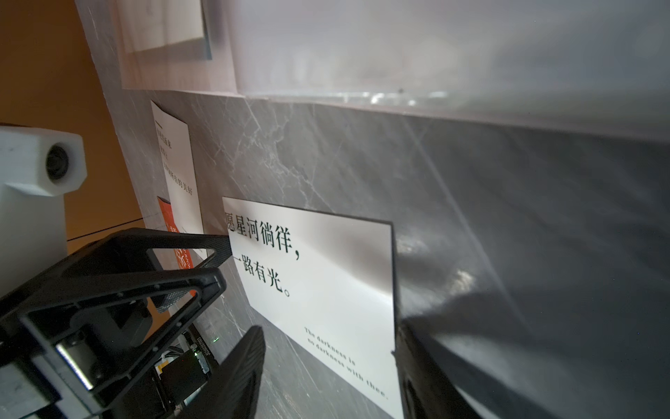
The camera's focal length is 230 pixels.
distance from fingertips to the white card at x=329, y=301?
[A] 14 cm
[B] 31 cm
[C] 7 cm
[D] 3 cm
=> D
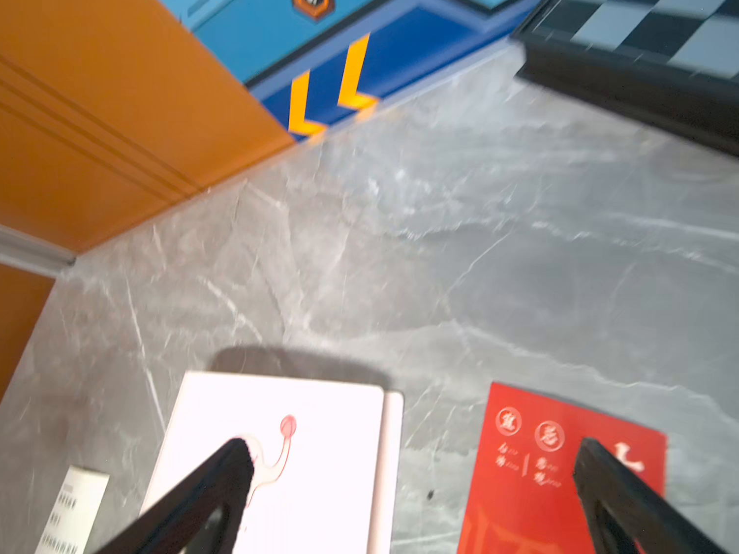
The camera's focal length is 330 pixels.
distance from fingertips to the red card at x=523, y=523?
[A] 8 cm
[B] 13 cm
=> B
